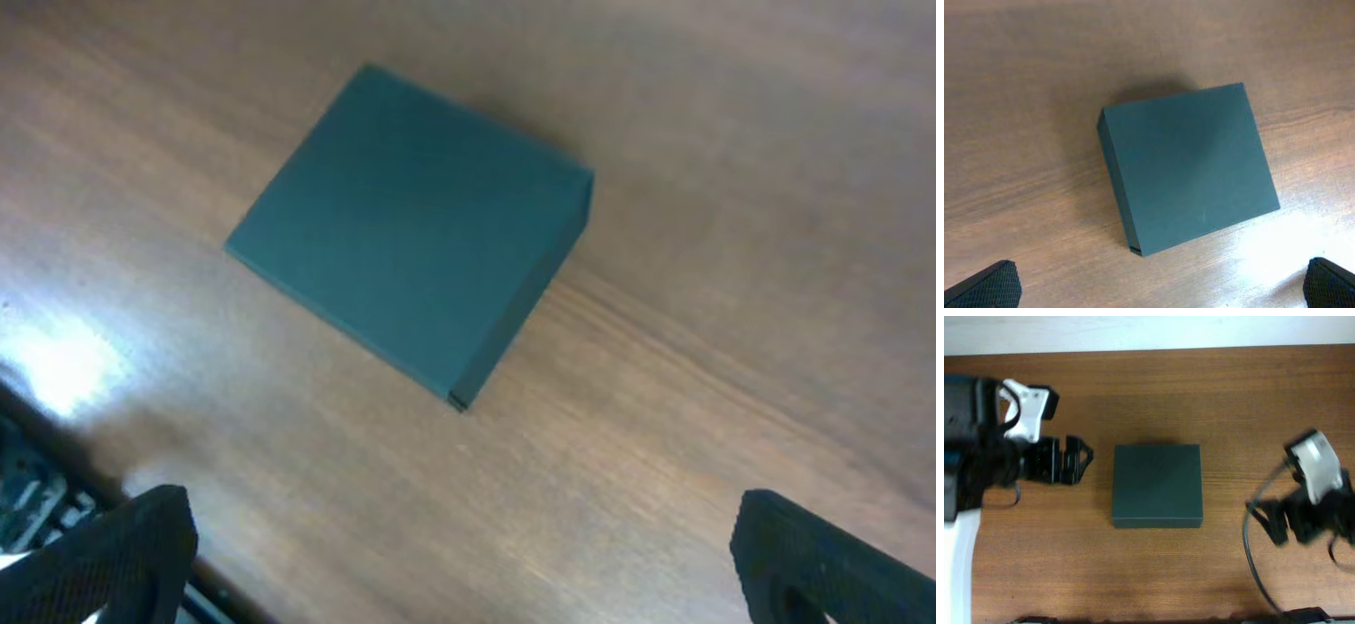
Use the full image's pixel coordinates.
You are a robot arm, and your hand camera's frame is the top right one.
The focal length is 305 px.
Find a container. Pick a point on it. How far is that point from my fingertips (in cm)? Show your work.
Where the fingertips would meet: at (1161, 275), depth ≈ 9.5 cm
Container: at (1186, 168), depth ≈ 38.0 cm
Ahead = object depth - fingertip depth = 38.0 - 9.5 = 28.5 cm
Right of the fingertips ≈ 2.9 cm
Down from the fingertips ≈ -3.4 cm
Distance = sqrt(ahead^2 + right^2 + down^2) = sqrt(28.5^2 + 2.9^2 + (-3.4)^2) = 28.8 cm
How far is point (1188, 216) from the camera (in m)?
0.372
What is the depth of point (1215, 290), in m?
0.458
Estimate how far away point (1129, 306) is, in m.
0.417
